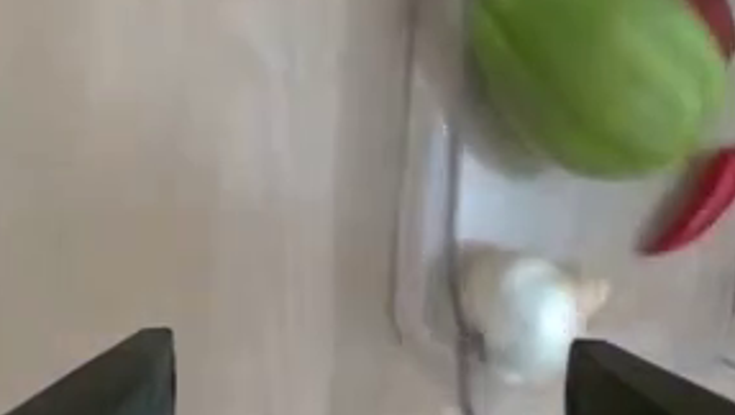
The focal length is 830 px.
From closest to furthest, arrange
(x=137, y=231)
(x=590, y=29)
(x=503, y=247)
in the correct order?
(x=590, y=29) → (x=137, y=231) → (x=503, y=247)

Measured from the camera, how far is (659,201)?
348 mm

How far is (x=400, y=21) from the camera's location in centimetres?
31.9

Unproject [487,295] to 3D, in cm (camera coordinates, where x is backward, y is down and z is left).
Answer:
(-30.0, 3.2, -4.2)

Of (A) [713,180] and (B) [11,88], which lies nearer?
(B) [11,88]

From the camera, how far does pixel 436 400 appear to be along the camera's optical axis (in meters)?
0.328

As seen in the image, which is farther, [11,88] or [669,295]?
[669,295]

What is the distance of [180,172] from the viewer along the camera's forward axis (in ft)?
0.988

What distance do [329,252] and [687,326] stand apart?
15.5 centimetres

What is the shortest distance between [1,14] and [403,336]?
18.9cm

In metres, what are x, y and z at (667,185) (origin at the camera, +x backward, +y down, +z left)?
(-0.348, -0.009, -0.121)

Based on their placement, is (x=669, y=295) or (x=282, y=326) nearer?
(x=282, y=326)

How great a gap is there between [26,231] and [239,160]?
0.081 m

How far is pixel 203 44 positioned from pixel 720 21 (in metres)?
0.190

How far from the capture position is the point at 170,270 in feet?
0.989

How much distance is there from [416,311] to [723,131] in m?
0.149

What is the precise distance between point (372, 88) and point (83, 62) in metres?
0.107

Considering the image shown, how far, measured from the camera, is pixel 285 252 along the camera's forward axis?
311 mm

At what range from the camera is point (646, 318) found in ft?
1.143

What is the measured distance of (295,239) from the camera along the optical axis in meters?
0.312

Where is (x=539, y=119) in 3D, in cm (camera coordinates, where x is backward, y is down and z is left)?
(-28.7, -3.0, -5.7)

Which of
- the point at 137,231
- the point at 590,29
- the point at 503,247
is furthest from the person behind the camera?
the point at 503,247

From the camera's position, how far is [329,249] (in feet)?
1.035
